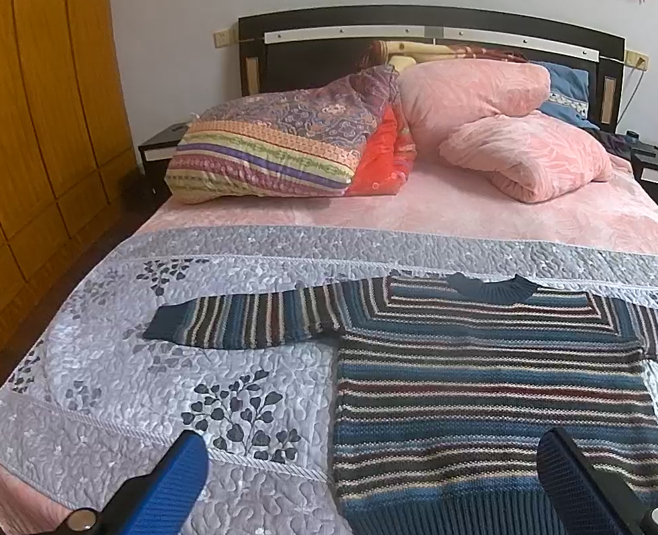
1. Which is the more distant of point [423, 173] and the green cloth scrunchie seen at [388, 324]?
not in this picture
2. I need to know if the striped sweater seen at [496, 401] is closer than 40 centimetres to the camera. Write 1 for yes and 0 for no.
0
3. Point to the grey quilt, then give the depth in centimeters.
[118, 395], 61 centimetres
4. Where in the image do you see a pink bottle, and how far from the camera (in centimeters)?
not in the image
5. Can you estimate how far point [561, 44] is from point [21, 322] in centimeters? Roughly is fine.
292
